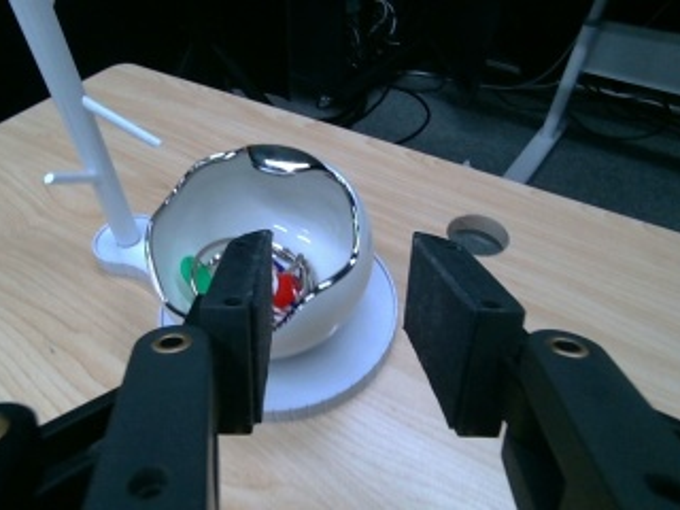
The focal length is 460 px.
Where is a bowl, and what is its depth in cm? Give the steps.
Position in the image: (262, 185)
Edges: (159, 206), (366, 284)
Apparent size = √((366 − 159)² + (284 − 206)²) = 221 px
True size ≈ 13.7 cm
Distance from the camera = focal length × true size ÷ apparent size = 460 × 13.7 ÷ 221 = 28.5 cm
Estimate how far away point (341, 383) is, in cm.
28.1
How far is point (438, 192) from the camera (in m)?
0.423
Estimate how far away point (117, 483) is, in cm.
4.5
